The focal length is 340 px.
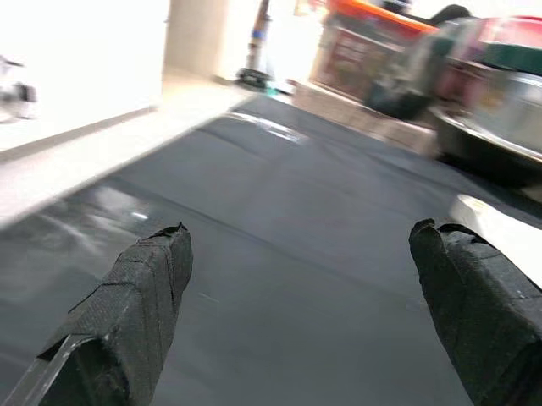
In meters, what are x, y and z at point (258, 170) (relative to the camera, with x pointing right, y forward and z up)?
(-0.018, 0.493, 0.041)

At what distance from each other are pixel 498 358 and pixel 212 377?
0.645 feet

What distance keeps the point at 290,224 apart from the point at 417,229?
0.30m

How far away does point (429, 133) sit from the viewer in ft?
3.94

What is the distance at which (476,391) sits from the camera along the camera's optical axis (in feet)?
0.24

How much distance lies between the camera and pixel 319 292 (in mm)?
321

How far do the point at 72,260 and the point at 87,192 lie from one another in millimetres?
96

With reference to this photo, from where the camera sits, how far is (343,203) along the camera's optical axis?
1.592 feet

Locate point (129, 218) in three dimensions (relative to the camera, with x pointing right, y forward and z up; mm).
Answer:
(-136, 327, -19)

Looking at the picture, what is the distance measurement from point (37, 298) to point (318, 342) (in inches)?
8.13

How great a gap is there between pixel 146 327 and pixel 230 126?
55.5 cm

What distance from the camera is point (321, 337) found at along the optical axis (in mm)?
277

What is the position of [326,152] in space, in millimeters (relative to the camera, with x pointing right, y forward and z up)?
(102, 638, 86)

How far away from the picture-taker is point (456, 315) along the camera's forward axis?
80mm

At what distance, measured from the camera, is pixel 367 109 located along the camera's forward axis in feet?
3.99

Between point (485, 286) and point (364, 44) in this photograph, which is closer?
point (485, 286)

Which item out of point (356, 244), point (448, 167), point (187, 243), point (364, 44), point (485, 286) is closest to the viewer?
point (485, 286)

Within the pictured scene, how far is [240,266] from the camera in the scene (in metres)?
0.32

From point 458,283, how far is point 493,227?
1.721 feet

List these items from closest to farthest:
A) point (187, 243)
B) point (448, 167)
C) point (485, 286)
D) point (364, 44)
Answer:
1. point (485, 286)
2. point (187, 243)
3. point (448, 167)
4. point (364, 44)

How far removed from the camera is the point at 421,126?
1216 millimetres

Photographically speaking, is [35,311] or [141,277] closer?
[141,277]
